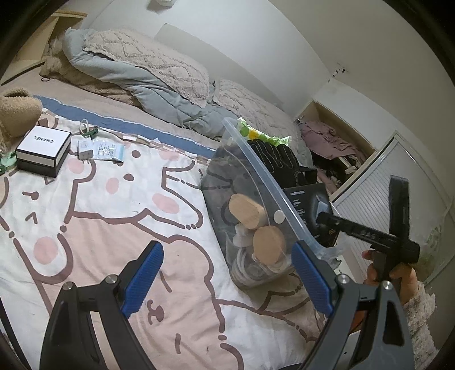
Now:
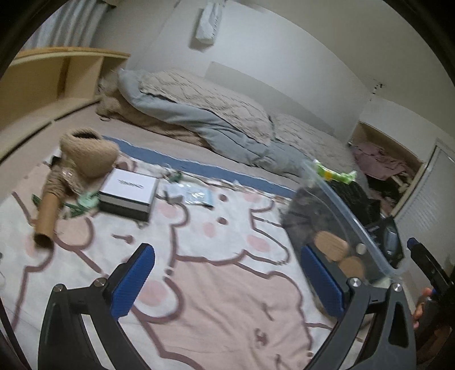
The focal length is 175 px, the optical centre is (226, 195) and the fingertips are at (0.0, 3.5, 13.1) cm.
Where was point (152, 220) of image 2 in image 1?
[58, 176]
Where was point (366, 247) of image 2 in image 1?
[285, 215]
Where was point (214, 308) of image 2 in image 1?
[101, 270]
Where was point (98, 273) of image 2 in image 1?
[7, 231]
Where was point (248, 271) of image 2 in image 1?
[146, 233]
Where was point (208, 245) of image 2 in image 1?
[106, 201]
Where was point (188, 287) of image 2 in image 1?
[77, 245]
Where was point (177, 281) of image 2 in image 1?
[68, 239]
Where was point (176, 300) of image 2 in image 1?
[65, 259]
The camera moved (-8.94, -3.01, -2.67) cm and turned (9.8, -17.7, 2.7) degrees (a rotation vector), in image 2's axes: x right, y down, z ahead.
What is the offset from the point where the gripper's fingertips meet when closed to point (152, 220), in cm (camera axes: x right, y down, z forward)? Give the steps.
Same point in image 1: (58, 176)
Lens distortion: too large to triangulate
Estimated depth: about 33.3 cm
Right of the camera: about -15.1 cm
Down from the camera: about 5.2 cm
From the fingertips = (right, down, depth) - fingertips = (-15.1, 5.2, 33.3) - (0.0, 3.5, 13.1) = (-15.1, 1.7, 20.2) cm
Between the fingers? no
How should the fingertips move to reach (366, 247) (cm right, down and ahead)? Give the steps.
Same point in image 1: (285, 215)
Lens distortion: too large to triangulate
Estimated depth: about 21.6 cm
Right of the camera: about 24.0 cm
Down from the camera: about 9.0 cm
From the fingertips = (right, down, depth) - fingertips = (24.0, 9.0, 21.6) - (0.0, 3.5, 13.1) = (24.0, 5.5, 8.5) cm
Between the fingers? no
